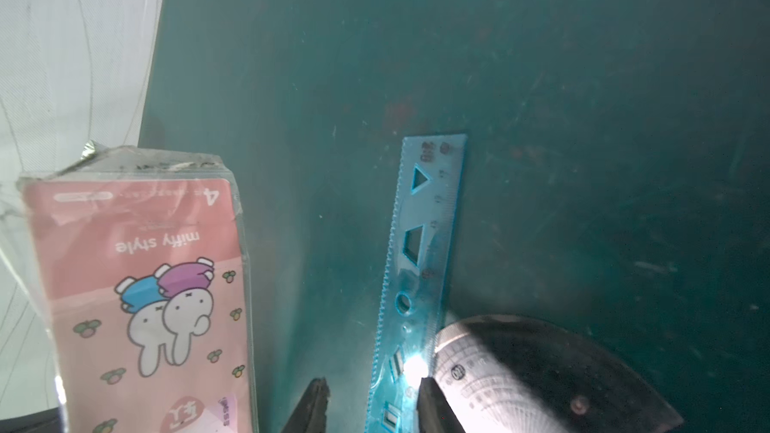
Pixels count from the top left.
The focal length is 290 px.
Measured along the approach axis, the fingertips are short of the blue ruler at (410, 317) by 4.2 centimeters.
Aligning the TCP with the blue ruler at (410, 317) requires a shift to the right.
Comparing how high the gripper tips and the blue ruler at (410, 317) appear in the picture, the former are lower.
